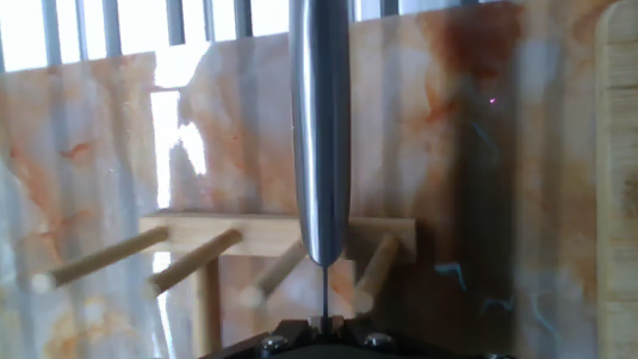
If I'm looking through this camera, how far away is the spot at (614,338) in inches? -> Maybe 10.1 inches.
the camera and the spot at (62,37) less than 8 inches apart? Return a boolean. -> false
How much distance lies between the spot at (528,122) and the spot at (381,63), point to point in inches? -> It comes to 3.2 inches.
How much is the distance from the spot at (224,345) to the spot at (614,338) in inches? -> Roughly 8.4 inches.
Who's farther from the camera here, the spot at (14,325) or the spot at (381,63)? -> The spot at (14,325).
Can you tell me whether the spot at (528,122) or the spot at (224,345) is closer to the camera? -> That's the spot at (528,122).
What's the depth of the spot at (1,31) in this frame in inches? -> It's roughly 13.1 inches from the lens.
